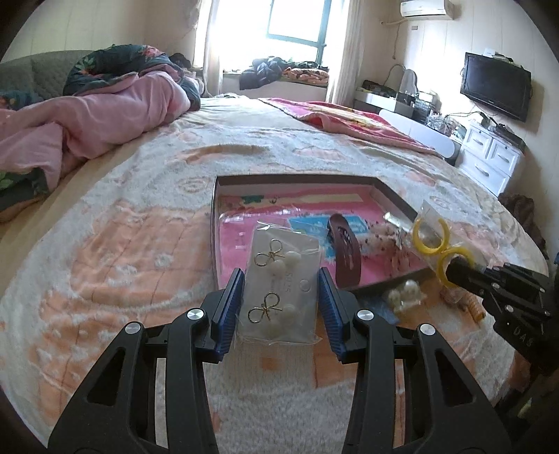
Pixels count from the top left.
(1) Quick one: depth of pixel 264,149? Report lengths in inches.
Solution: About 20.3 in from the camera.
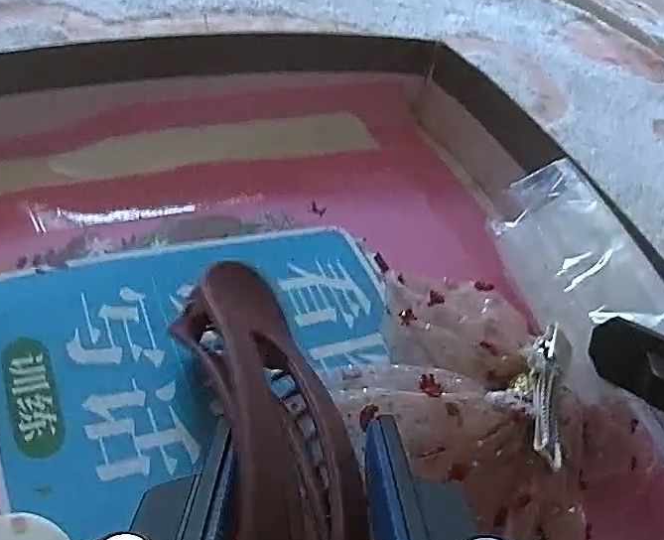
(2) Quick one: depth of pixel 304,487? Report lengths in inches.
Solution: About 4.1 in from the camera.
